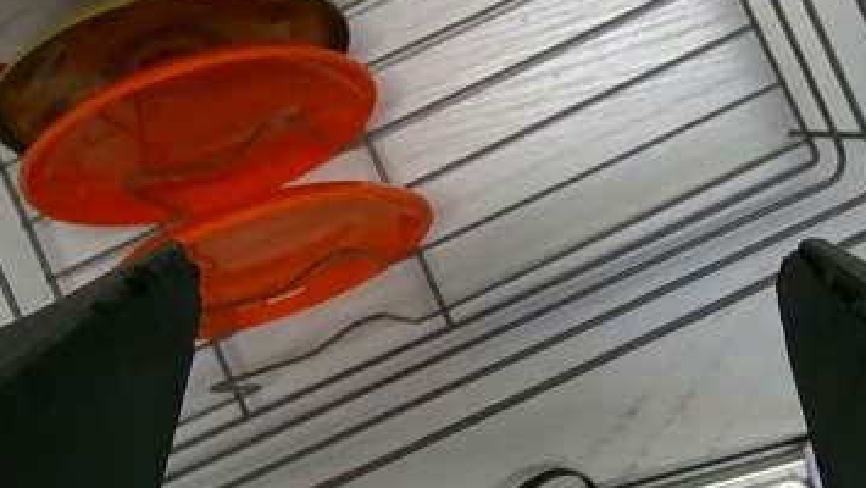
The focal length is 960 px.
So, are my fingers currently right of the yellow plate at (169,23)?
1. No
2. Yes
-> 2
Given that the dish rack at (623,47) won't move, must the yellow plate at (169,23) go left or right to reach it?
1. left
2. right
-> 2
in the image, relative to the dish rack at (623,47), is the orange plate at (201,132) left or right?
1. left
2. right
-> 1
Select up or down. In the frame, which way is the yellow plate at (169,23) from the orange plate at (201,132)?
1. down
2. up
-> 2
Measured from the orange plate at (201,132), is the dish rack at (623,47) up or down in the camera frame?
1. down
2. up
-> 2
